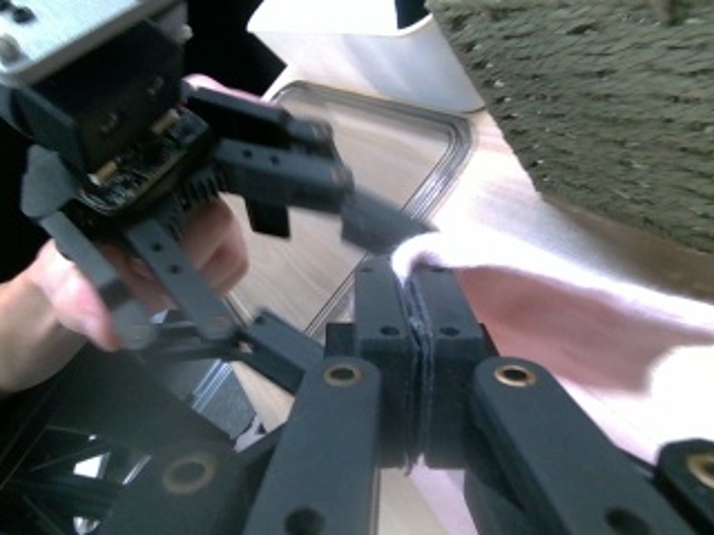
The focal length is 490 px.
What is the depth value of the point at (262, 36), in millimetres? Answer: Depth: 454 mm.
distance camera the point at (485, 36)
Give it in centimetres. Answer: It's roughly 17.0 cm from the lens.
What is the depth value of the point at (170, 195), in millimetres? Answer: Somewhere near 172 mm.
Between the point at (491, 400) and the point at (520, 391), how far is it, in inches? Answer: Somewhere around 0.2 in.
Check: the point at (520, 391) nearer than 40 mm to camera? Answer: no
